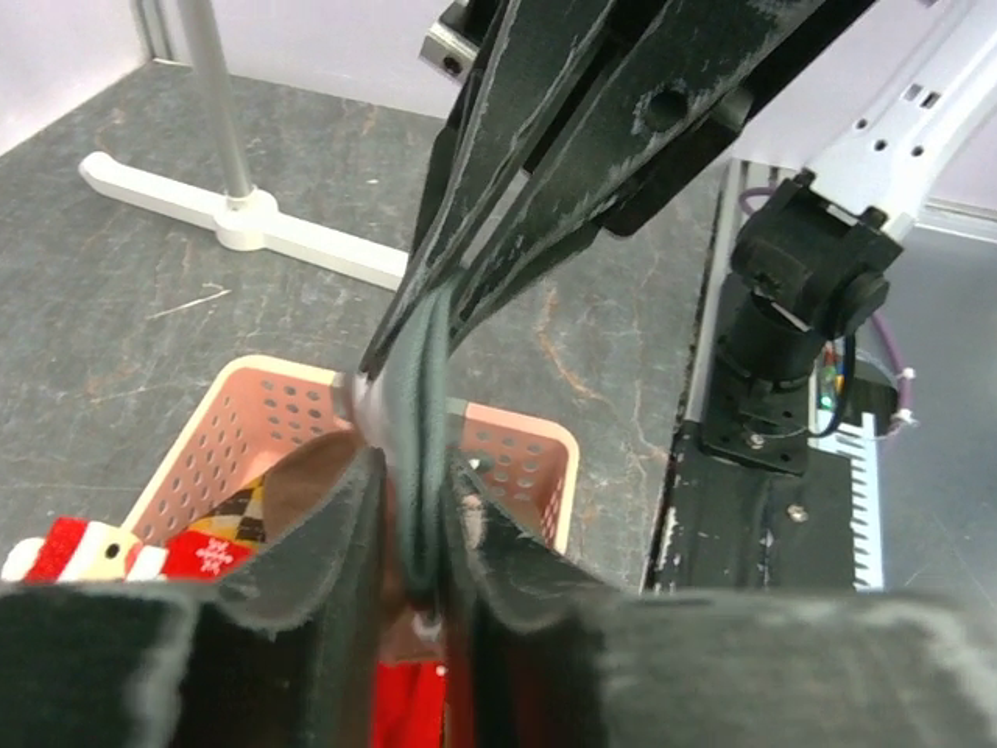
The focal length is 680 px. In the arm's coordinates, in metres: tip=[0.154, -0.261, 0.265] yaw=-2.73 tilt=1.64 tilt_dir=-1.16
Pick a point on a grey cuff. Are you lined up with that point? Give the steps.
Grey cuff: pixel (421, 391)
Where the gripper would land if lowered straight down: (409, 459)
Error right in the picture: about 0.003 m
Error up in the picture: about 0.000 m
Picture right, in the arm's axes = (cos(yaw), sin(yaw)) = (cos(-2.73), sin(-2.73)) = (-0.916, -0.400)
Picture up, in the arm's axes = (-sin(yaw), cos(yaw)) = (0.400, -0.916)
Move = error right * picture right + error up * picture up = 0.003 * (-0.916, -0.400) + 0.000 * (0.400, -0.916) = (-0.003, -0.001) m
Target = tip + move = (0.154, -0.261) + (-0.003, -0.001) = (0.151, -0.262) m
Distance to move = sqrt((-0.003)^2 + (-0.001)^2) = 0.003 m
Lined up (within 0.02 m)? 0.003 < 0.02, so yes
